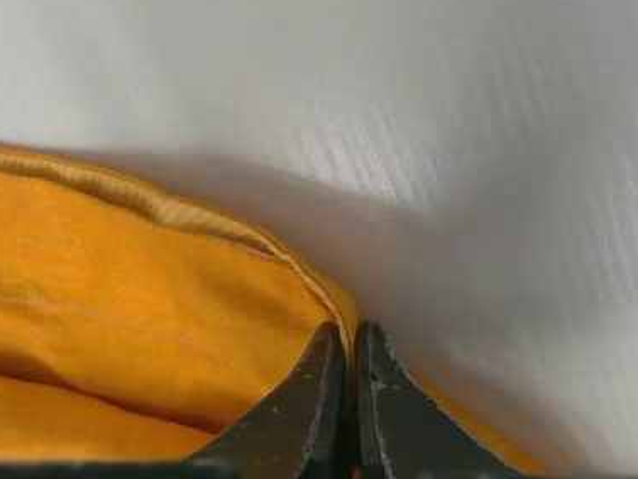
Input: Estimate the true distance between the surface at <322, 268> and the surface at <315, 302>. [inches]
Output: I'd say 0.3 in.
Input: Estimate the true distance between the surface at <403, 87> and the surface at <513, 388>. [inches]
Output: I'd say 2.8 in.
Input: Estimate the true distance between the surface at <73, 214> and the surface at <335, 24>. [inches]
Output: I'd say 3.4 in.
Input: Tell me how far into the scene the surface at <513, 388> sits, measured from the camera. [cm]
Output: It's 14.4 cm away.
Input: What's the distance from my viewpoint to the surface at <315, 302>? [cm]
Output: The depth is 15.2 cm.
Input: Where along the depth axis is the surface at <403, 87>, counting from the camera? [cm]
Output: The surface at <403, 87> sits about 12.6 cm away.
